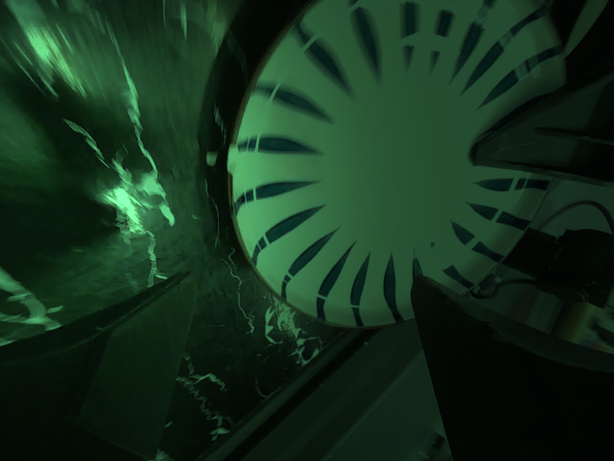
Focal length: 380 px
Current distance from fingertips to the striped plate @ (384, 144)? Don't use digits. Ten centimetres.
